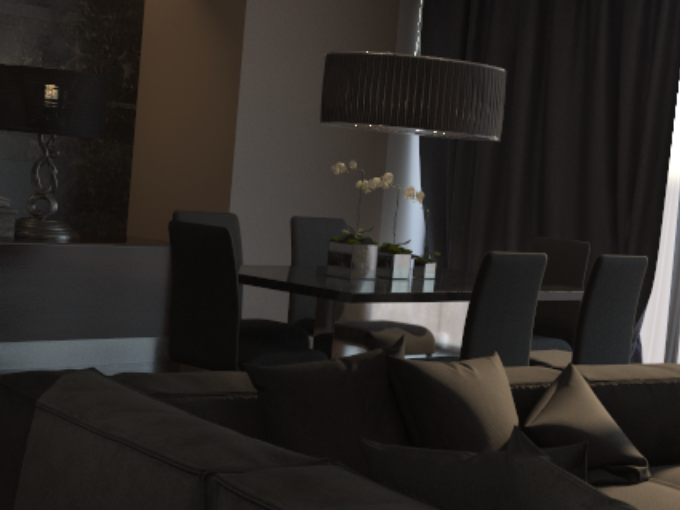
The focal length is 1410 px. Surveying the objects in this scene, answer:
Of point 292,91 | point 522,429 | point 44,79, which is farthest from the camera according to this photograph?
point 292,91

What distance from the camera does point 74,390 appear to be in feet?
10.6

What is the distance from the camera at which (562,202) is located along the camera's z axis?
28.5ft

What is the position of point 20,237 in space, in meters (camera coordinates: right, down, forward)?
(-1.72, -0.10, 8.06)

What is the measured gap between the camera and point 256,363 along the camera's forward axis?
18.2 feet

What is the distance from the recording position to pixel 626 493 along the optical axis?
3.60m

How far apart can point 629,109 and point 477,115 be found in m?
2.66

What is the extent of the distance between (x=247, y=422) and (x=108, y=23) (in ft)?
18.7

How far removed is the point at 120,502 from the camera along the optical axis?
2779 millimetres

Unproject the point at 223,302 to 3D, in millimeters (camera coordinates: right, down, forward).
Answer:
(-433, 182, 5492)

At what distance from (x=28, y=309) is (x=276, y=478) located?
559cm

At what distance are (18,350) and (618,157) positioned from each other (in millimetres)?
3578

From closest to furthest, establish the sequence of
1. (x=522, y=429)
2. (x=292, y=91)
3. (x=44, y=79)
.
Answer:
(x=522, y=429) < (x=44, y=79) < (x=292, y=91)

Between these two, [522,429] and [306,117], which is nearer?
[522,429]

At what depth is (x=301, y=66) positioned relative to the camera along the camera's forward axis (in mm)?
8633

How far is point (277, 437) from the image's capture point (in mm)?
3461

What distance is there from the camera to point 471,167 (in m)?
9.15

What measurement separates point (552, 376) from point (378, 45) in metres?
5.27

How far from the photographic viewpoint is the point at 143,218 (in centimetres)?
893

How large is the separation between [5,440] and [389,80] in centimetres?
299

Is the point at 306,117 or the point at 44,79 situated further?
the point at 306,117

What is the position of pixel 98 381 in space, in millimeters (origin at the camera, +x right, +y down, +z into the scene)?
(-534, 284, 3299)
